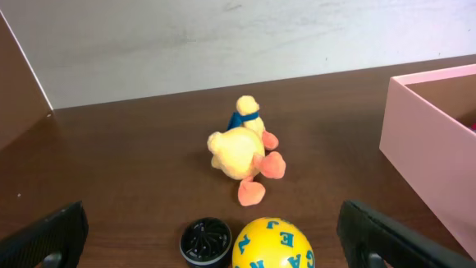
**Question:** If I want the fingers aimed exactly at the yellow ball at pixel (272, 244), how do I shift them without going forward?
A. right by 5 centimeters and up by 11 centimeters
B. left by 5 centimeters and up by 11 centimeters
C. left by 5 centimeters and down by 11 centimeters
D. right by 5 centimeters and down by 11 centimeters
**Answer:** D

**Question:** How far ahead of the fingertips, along the gripper's axis, is the yellow ball at pixel (272, 244)?
A. 2 centimeters
B. 13 centimeters
C. 7 centimeters
D. 4 centimeters
**Answer:** C

